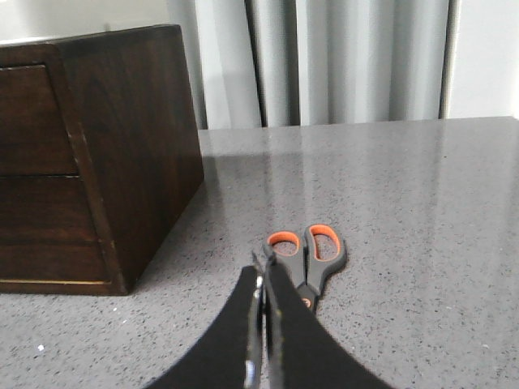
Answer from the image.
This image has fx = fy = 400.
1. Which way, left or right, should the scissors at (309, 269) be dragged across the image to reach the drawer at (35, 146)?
Left.
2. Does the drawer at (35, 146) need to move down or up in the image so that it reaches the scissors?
Down.
